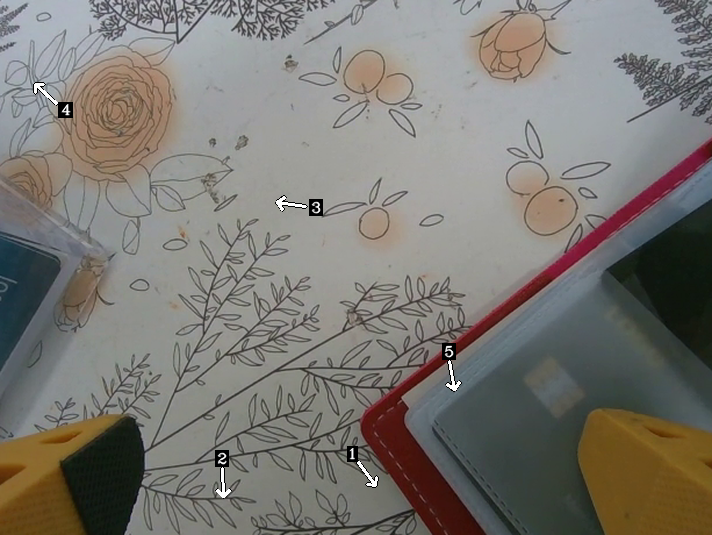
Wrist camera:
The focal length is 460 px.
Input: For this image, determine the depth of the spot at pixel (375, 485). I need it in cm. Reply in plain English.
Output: The scene depth at the spot at pixel (375, 485) is 11.2cm.
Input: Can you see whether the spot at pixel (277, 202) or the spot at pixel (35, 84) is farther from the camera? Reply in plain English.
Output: Comparing the spot at pixel (277, 202) with the spot at pixel (35, 84), the object at greater depth is the spot at pixel (35, 84).
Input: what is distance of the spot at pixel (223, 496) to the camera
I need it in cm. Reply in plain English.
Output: Seen from the camera, the spot at pixel (223, 496) lies at a depth of 11.9cm.
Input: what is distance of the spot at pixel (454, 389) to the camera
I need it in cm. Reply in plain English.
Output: The distance between the lens and the spot at pixel (454, 389) is 10.5cm.
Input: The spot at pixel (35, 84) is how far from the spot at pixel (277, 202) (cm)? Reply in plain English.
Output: The real-world distance between the spot at pixel (277, 202) and the spot at pixel (35, 84) is approximately 9.5cm.
